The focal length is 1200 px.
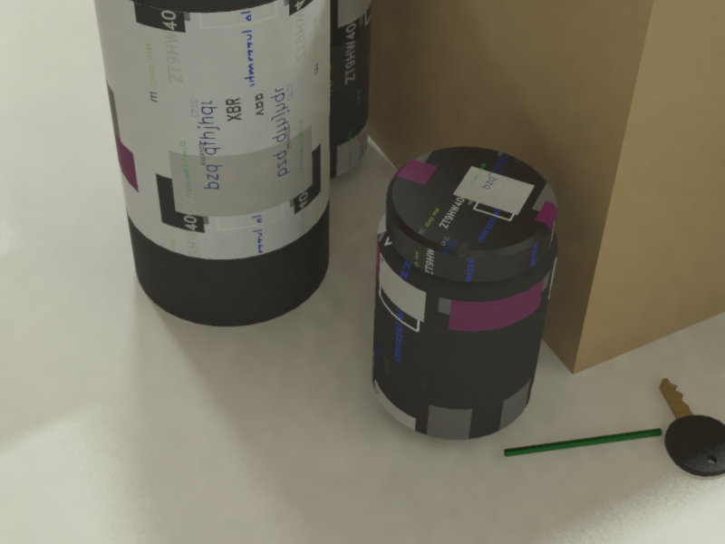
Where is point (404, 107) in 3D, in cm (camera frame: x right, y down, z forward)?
(2.0, -7.7, 56.3)

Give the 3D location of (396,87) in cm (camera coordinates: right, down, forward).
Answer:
(1.6, -8.7, 56.4)

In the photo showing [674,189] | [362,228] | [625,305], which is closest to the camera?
[674,189]

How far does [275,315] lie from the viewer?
0.517 metres

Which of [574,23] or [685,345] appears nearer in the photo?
[574,23]

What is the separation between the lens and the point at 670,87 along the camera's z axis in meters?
0.407

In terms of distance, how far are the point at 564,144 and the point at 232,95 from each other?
12.5cm

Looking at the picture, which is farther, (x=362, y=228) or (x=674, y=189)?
(x=362, y=228)

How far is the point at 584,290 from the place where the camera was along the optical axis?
46.8 centimetres

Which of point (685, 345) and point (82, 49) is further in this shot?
point (82, 49)

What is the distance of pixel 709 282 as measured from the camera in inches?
19.82

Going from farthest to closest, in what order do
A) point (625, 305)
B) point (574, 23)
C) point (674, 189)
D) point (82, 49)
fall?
point (82, 49) → point (625, 305) → point (674, 189) → point (574, 23)

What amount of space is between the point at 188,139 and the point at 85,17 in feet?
0.908

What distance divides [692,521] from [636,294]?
0.092 meters

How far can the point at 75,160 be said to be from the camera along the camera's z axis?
0.592 m

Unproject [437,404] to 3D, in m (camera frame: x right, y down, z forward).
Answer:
(0.028, 0.050, 0.452)

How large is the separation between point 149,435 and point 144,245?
0.082m

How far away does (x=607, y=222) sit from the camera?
440mm

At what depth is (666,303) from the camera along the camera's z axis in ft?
1.632

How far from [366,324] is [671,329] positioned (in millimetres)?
131

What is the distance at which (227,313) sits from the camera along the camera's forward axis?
0.508 m

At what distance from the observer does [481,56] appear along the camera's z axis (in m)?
0.483

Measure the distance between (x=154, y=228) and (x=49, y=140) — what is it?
147mm
